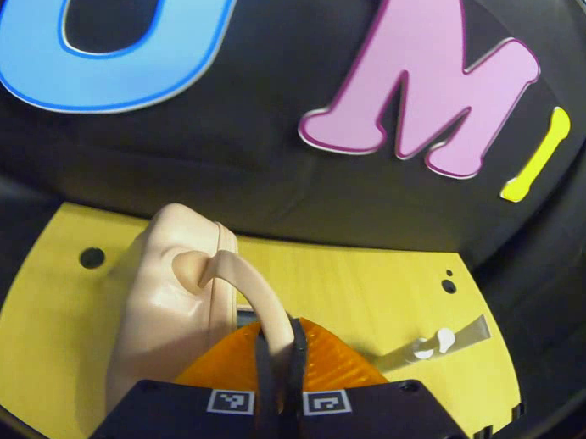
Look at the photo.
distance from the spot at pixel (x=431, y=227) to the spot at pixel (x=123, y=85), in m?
0.645 meters
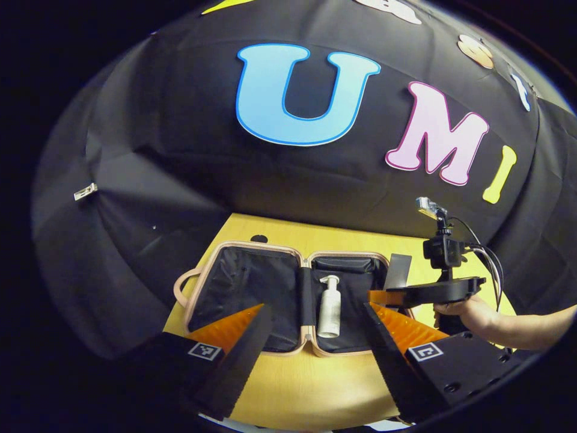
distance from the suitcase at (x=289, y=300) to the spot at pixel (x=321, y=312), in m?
0.076 meters
